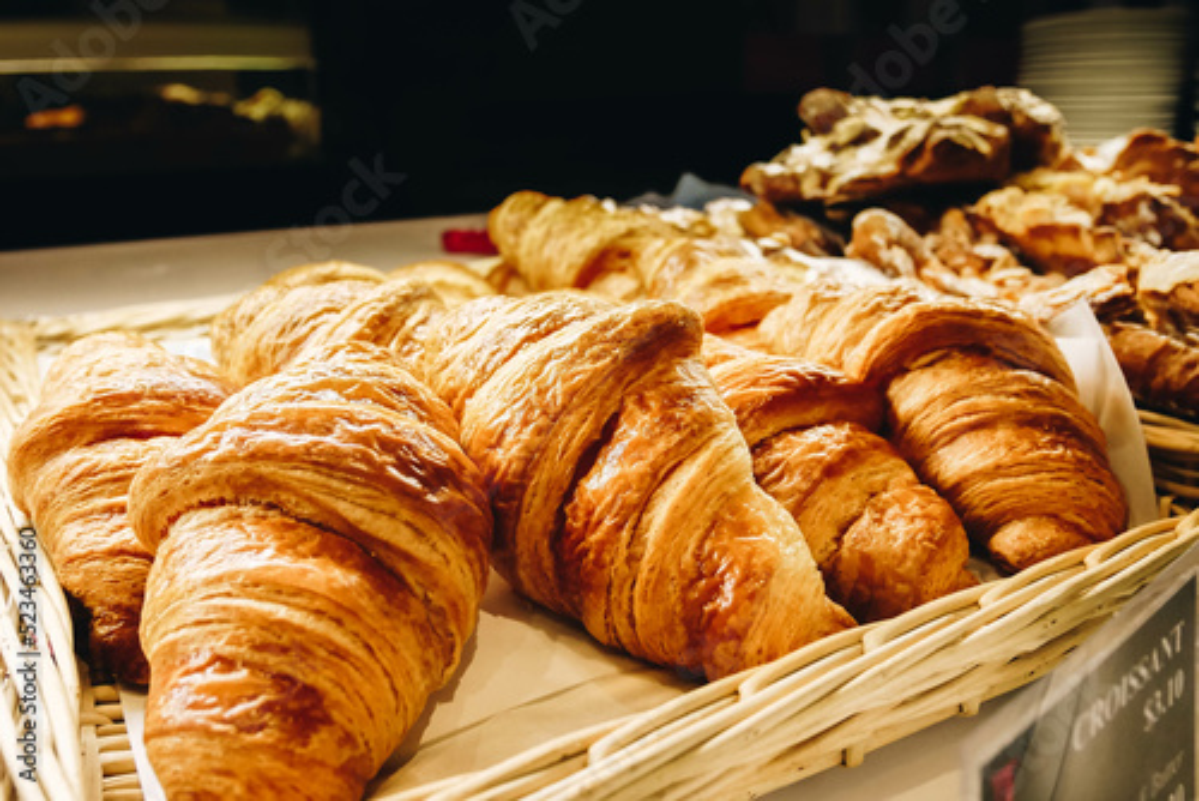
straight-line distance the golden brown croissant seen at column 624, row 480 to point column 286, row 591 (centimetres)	9.3
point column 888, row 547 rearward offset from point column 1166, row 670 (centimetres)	7.3
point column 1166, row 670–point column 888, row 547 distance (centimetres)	8.8
